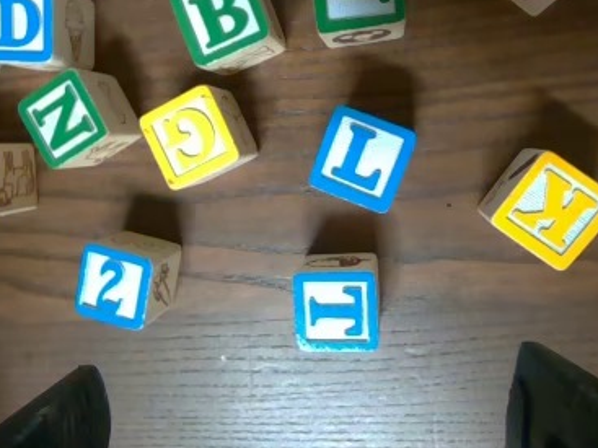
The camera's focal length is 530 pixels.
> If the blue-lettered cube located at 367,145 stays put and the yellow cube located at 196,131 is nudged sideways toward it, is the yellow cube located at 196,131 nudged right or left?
Right.
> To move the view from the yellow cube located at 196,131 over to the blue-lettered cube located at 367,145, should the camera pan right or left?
Right.
